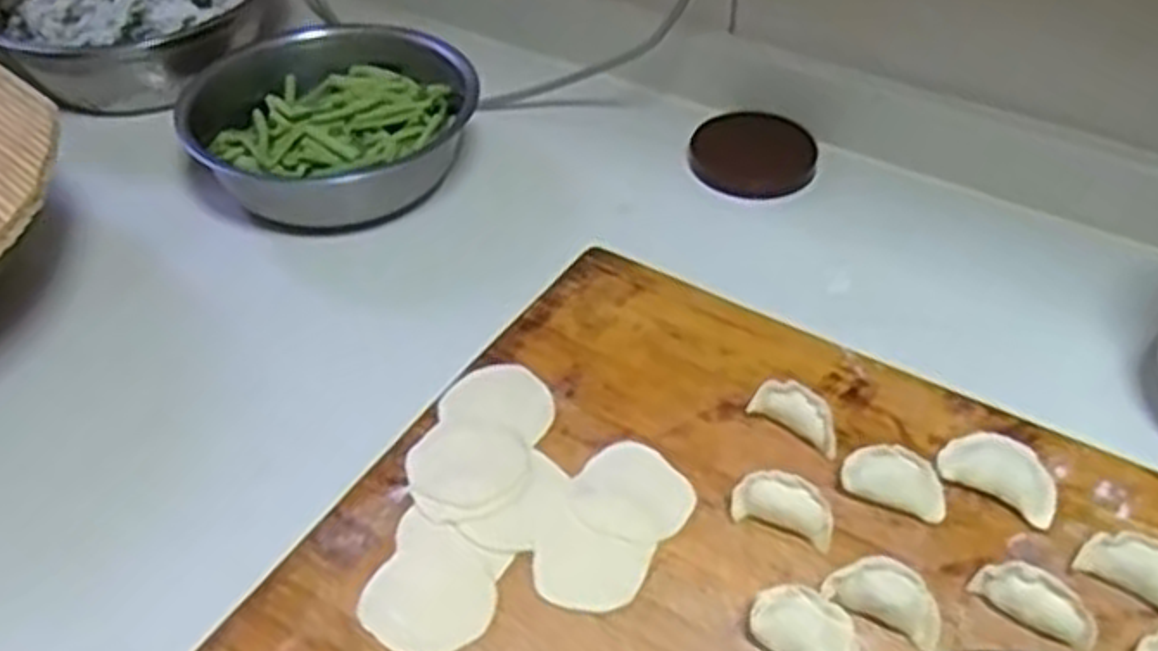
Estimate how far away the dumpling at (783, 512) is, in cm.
50.3
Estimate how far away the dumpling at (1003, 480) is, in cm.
51.5
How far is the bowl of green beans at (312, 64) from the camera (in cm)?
73.7
